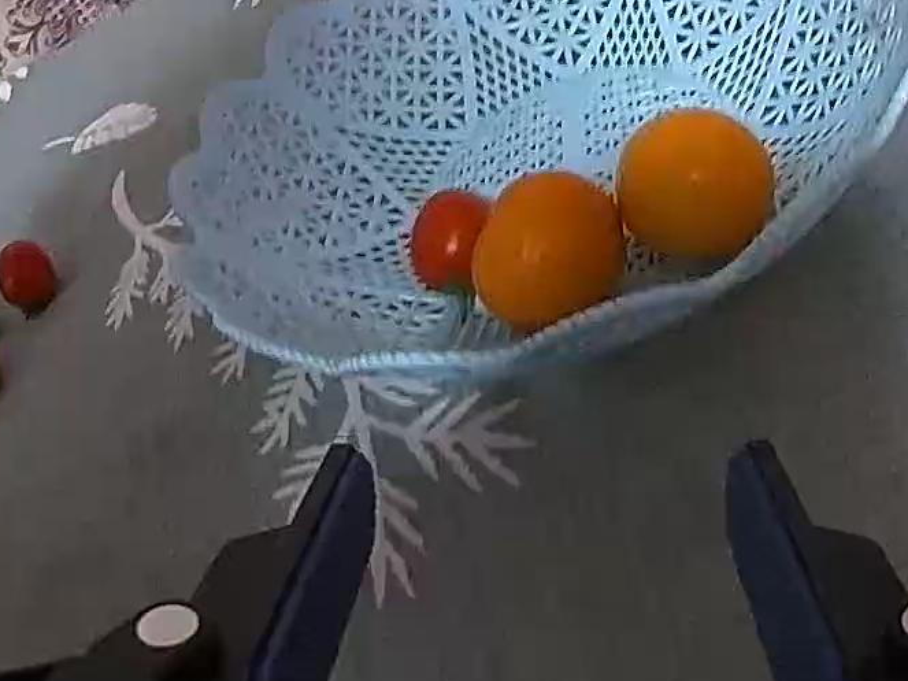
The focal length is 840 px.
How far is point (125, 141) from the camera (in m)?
0.390
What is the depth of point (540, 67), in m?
0.296
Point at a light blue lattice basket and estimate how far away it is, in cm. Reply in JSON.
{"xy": [560, 11], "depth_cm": 29.7}
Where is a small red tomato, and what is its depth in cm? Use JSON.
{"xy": [455, 215], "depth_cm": 22.3}
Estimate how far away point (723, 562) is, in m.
0.150
